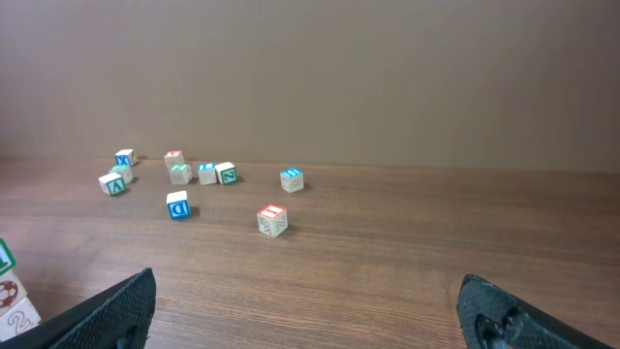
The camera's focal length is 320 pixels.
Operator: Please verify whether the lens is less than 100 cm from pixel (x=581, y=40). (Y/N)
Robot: Y
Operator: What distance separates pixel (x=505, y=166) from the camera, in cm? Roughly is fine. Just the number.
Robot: 58
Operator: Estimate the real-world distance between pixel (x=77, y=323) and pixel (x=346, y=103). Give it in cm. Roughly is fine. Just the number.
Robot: 56
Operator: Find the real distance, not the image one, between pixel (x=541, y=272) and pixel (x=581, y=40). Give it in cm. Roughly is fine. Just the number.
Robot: 37
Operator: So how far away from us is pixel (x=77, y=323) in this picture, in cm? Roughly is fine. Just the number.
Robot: 6
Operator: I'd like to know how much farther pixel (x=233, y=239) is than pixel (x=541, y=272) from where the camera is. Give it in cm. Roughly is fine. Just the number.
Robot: 8
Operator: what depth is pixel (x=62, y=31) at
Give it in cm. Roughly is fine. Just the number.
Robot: 63
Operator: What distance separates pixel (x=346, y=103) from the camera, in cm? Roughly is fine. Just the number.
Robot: 59
